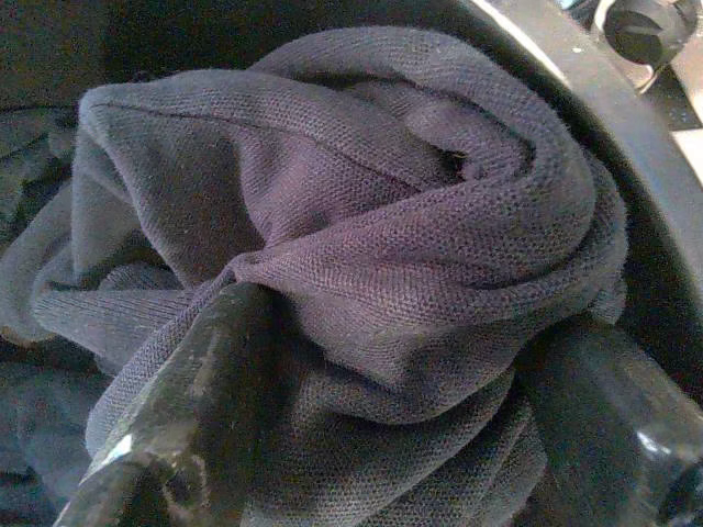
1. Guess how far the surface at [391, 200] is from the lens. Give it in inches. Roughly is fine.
3 inches
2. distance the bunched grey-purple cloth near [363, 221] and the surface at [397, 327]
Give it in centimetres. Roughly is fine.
2 centimetres
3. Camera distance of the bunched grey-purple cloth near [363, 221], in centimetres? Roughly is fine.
7 centimetres
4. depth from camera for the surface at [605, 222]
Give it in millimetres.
64 millimetres
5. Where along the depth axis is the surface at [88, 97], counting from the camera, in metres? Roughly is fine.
0.10 metres
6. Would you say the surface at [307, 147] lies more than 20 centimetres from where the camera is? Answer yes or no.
no
